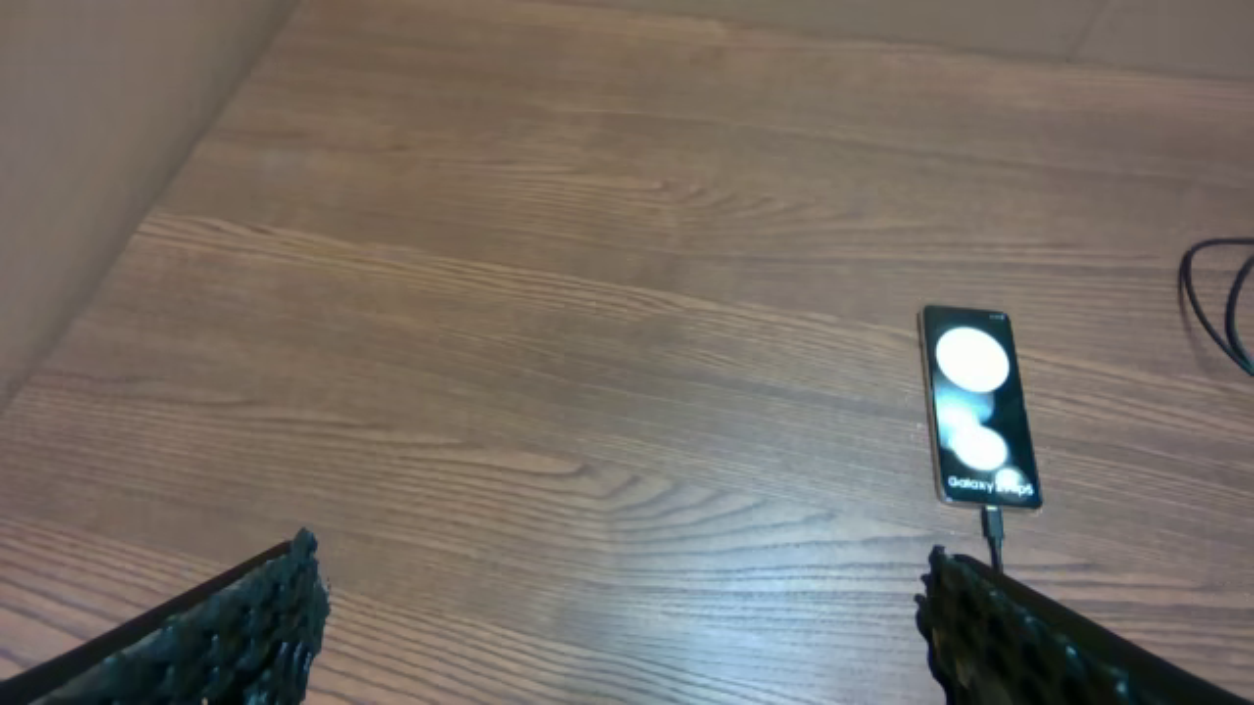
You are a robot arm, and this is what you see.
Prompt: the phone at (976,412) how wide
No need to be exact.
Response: 7 cm

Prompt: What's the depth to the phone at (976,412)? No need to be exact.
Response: 48 cm

